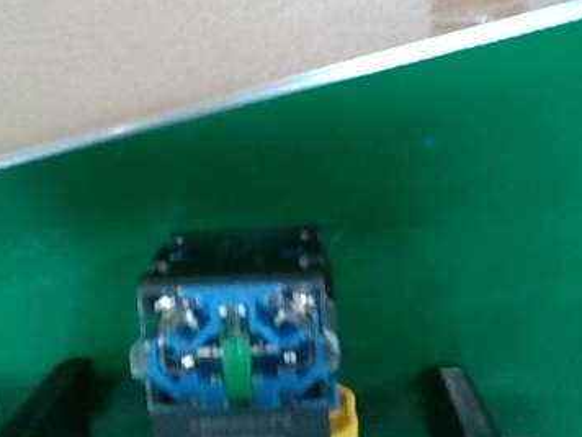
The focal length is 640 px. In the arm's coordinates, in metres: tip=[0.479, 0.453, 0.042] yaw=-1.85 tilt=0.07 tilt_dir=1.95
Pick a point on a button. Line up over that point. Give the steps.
Button: pixel (234, 375)
Going straight down, the gripper lands at: (266, 387)
Gap right in the picture ≈ 0.000 m
Gap up in the picture ≈ 0.028 m
Picture right, in the arm's axes = (cos(yaw), sin(yaw)) = (cos(-1.85), sin(-1.85)) = (-0.276, -0.961)
Picture up, in the arm's axes = (-sin(yaw), cos(yaw)) = (0.961, -0.276)
Move = gap right × picture right + gap up × picture up = 0.000 × (-0.276, -0.961) + 0.028 × (0.961, -0.276) = (0.027, -0.008) m
Goal = tip + move = (0.479, 0.453) + (0.027, -0.008) = (0.506, 0.445) m
Length of the move = √(0.027² + (-0.008)²) = 0.028 m
Lined up already (within 0.02 m)? 0.028 ≥ 0.02, so no
